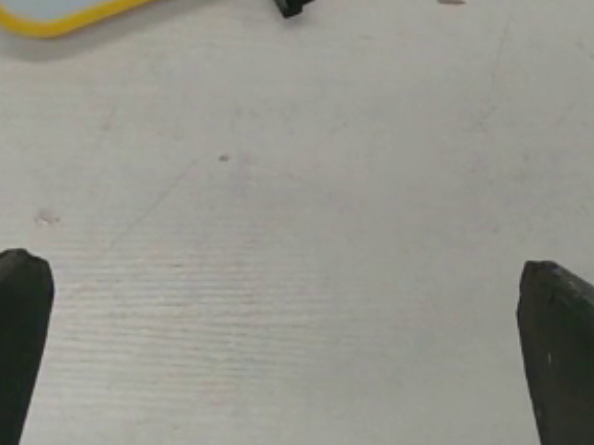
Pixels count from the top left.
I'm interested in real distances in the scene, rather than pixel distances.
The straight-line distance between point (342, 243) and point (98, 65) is 12.1 cm.
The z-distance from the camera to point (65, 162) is 34.8 cm.
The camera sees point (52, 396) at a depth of 32.8 cm.
